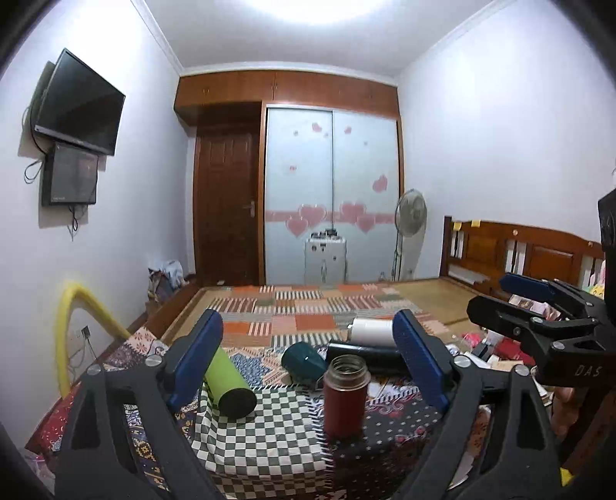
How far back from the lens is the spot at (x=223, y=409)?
Around 0.28 meters.
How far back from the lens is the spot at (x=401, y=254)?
Around 2.50 meters.
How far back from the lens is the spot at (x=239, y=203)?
Around 2.81 meters.
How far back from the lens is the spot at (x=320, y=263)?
Around 2.05 meters.
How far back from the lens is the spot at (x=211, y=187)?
Around 2.73 meters.
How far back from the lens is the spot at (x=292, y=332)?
Around 0.96 meters.
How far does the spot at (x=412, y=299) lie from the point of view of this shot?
Around 1.32 meters.
